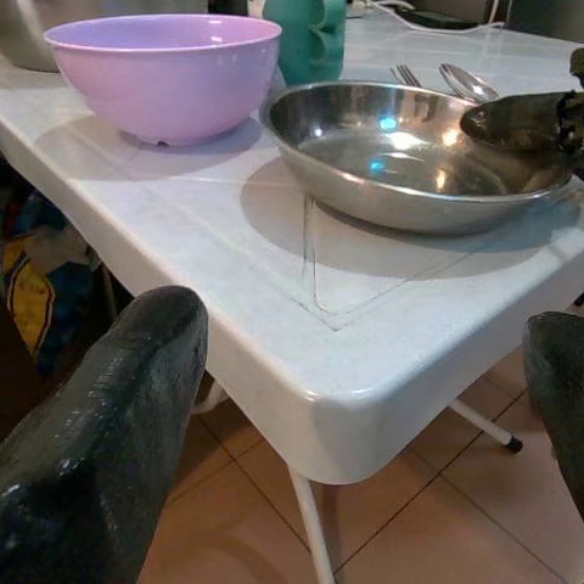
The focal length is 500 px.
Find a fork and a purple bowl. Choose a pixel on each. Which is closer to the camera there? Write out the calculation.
Fork: at (402, 72), depth ≈ 41.7 cm
Purple bowl: at (174, 79), depth ≈ 27.7 cm
Comparison: 27.7 < 41.7
Answer: purple bowl
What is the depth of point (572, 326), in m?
0.088
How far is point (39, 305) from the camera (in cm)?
78.1
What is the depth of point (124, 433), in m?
0.062
